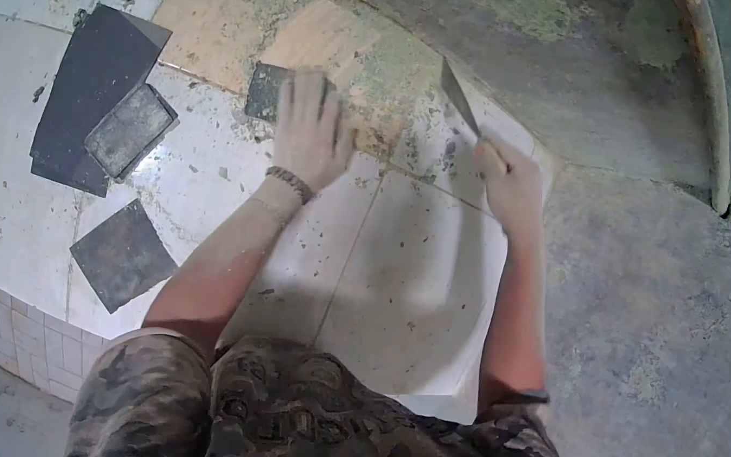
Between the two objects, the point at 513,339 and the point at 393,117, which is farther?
the point at 393,117

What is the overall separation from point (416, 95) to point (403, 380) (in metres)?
0.526

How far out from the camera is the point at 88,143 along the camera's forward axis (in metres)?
0.304

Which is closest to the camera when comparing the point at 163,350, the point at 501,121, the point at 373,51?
the point at 163,350

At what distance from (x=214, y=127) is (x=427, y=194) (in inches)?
13.45

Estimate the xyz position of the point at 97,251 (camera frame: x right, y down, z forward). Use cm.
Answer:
(-37.2, 3.3, 35.0)

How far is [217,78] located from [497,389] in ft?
1.695

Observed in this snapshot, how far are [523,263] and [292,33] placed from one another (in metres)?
0.405

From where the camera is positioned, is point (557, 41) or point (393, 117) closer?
point (557, 41)

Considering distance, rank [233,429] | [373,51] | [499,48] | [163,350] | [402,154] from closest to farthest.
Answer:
[233,429] < [163,350] < [499,48] < [373,51] < [402,154]

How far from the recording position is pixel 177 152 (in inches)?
14.61

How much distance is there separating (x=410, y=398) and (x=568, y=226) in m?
0.521

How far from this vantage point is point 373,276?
52.7 centimetres

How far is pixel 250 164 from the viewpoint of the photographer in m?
0.414

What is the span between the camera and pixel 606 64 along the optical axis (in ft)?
0.912

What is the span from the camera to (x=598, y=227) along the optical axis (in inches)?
21.44

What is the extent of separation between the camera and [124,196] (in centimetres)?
35.2

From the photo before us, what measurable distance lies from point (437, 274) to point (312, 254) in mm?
234

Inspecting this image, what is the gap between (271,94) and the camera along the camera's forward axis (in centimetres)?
39.3

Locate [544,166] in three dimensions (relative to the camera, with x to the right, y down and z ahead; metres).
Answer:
(0.394, -0.135, 0.650)

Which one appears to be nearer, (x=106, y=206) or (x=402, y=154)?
(x=106, y=206)

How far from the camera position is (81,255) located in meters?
0.338

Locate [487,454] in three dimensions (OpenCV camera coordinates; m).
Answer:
(0.114, 0.213, 0.244)
